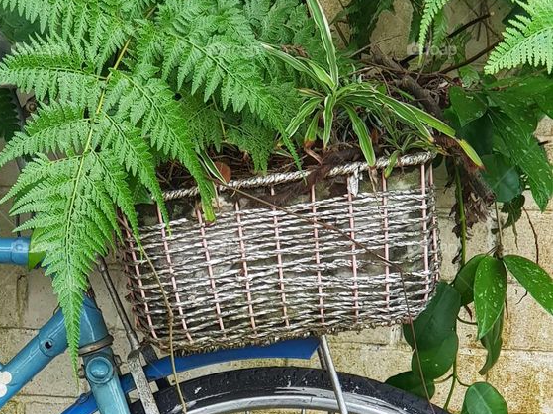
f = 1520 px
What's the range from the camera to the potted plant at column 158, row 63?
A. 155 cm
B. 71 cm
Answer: A
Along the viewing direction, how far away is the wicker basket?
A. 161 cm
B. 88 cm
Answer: A
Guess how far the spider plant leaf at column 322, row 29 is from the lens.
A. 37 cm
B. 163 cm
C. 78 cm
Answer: B
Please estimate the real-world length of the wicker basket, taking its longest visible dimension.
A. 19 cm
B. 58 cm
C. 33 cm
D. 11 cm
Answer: C
